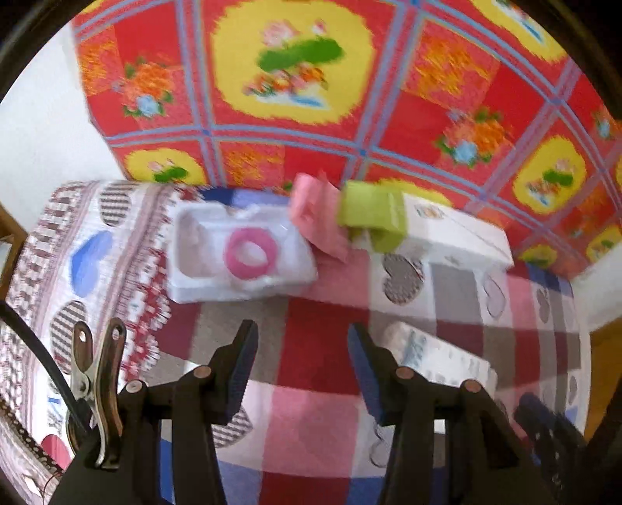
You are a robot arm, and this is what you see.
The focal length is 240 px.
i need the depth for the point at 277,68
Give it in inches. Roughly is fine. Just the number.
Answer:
5
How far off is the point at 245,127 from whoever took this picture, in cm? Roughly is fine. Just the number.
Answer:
18
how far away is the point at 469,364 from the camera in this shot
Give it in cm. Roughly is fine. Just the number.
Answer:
16
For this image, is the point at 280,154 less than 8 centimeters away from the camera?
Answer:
No
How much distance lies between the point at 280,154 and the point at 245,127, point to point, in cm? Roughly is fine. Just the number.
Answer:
4
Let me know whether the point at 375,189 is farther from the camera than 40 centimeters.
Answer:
No
